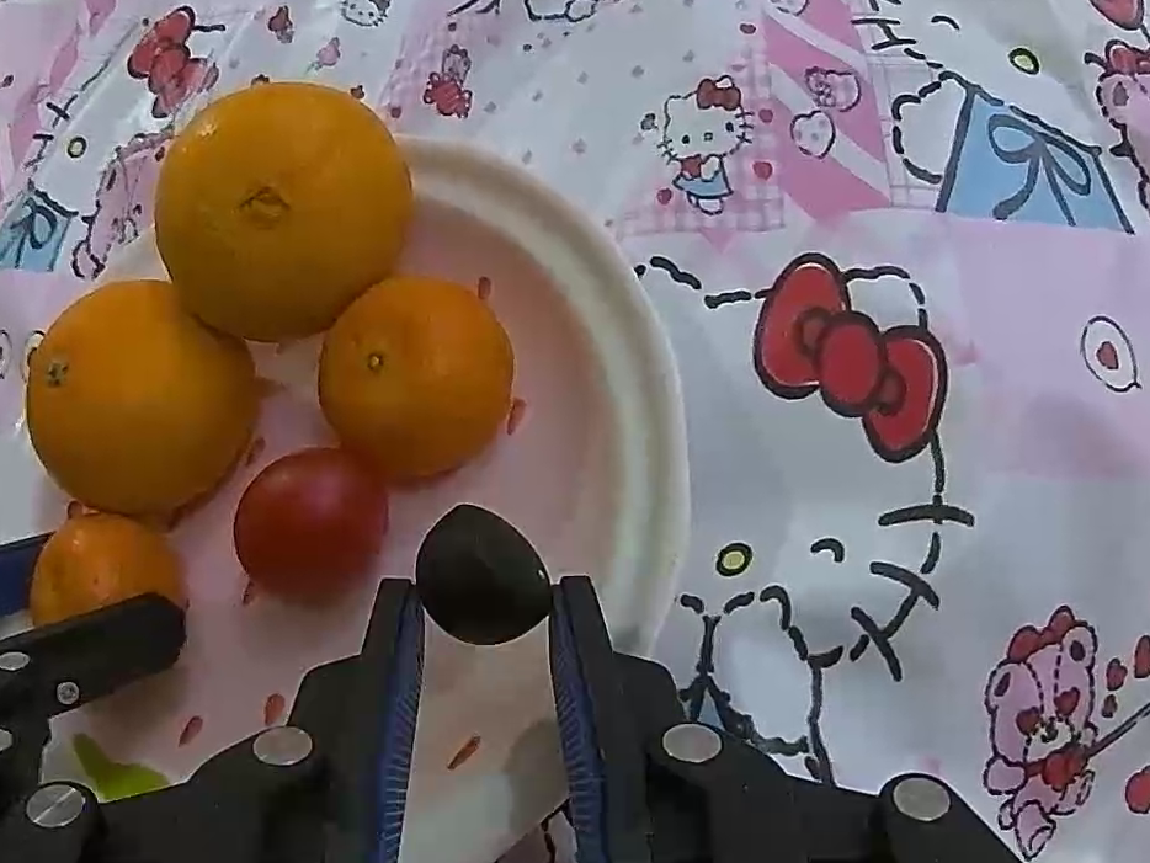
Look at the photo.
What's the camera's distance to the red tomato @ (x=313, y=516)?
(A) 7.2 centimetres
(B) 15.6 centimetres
(B)
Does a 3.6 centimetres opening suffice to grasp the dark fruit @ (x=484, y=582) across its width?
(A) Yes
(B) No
(A)
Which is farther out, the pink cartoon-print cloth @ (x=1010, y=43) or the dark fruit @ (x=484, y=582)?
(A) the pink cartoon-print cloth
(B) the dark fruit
(A)
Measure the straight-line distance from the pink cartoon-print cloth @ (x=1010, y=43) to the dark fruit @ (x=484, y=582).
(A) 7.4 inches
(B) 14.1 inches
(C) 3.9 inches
(A)
